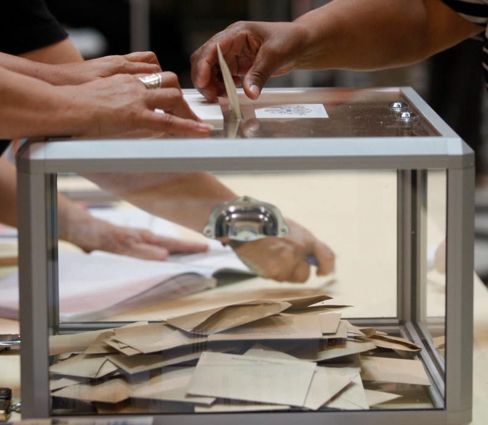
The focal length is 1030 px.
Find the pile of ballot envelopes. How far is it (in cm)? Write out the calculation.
Location: (232, 361)
Edges: (49, 370), (418, 349)
Span in the image = √((418 − 49)² + (370 − 349)²) = 370 px
Physical span ≈ 42.4 cm
Depth = focal length × physical span / span in the image = 1030 × 42.4 / 370 = 118.0 cm
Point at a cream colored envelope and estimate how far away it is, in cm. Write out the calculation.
Location: (252, 378)
Edges: (193, 375), (309, 382)
Span in the image = √((309 − 193)² + (382 − 375)²) = 116 px
Physical span ≈ 13.0 cm
Depth = focal length × physical span / span in the image = 1030 × 13.0 / 116 = 115.4 cm
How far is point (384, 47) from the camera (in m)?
1.63
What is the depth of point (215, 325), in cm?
120.3
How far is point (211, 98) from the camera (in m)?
1.39
